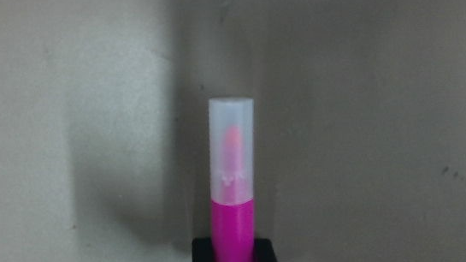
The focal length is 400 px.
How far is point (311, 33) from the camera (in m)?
0.142
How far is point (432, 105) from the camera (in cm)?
14.8
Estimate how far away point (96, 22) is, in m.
0.140
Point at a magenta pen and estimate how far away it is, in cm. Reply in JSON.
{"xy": [231, 115], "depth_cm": 13.5}
